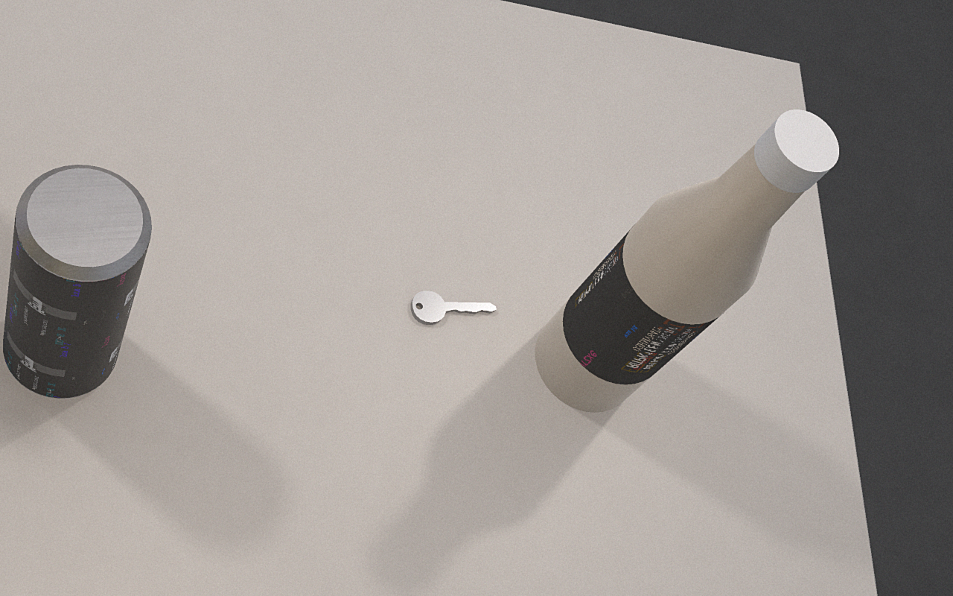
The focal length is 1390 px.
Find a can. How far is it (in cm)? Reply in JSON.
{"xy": [73, 278], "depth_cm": 54.5}
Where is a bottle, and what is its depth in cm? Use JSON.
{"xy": [679, 268], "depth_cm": 62.5}
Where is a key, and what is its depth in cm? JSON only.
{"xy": [439, 308], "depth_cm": 74.3}
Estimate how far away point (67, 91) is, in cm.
73.0
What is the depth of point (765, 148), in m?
0.57
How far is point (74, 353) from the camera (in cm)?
60.8
